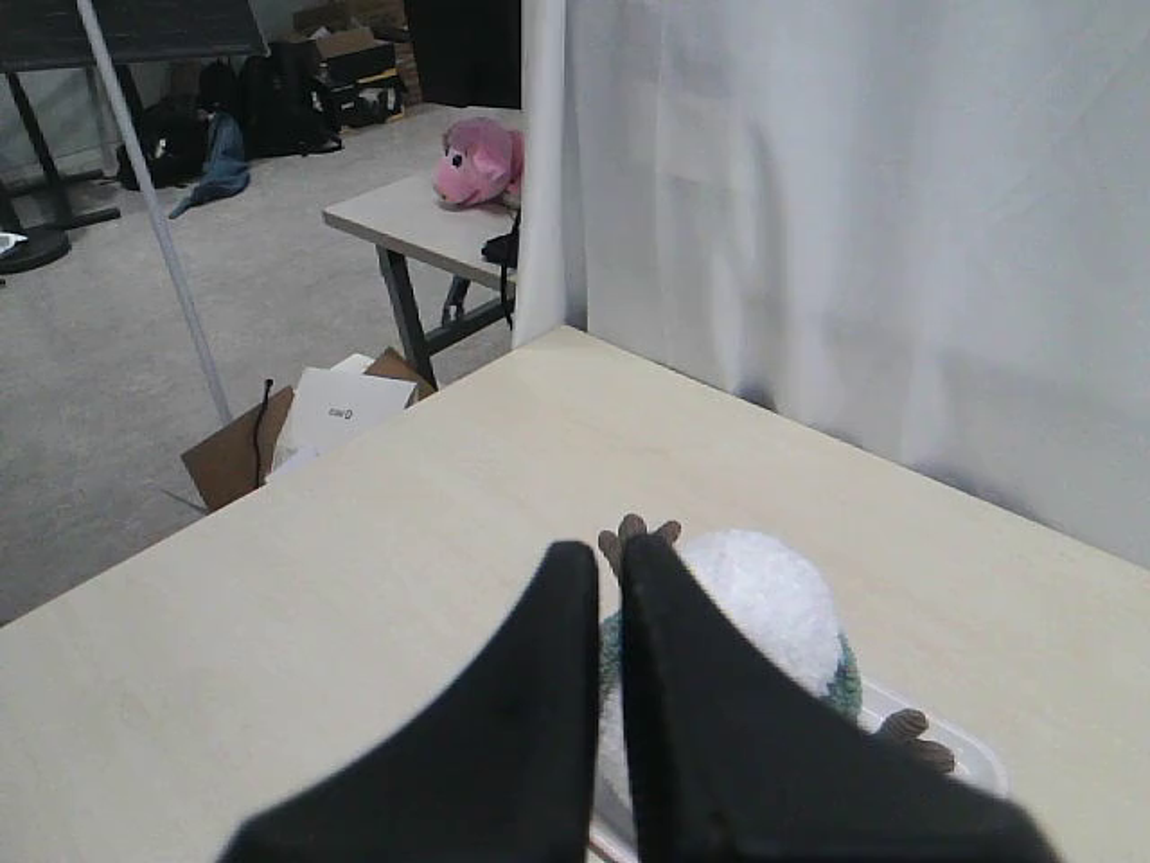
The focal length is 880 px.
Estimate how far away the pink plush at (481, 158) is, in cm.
120.4
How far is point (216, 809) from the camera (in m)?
0.54
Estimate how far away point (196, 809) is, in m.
0.54
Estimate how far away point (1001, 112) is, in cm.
58.8
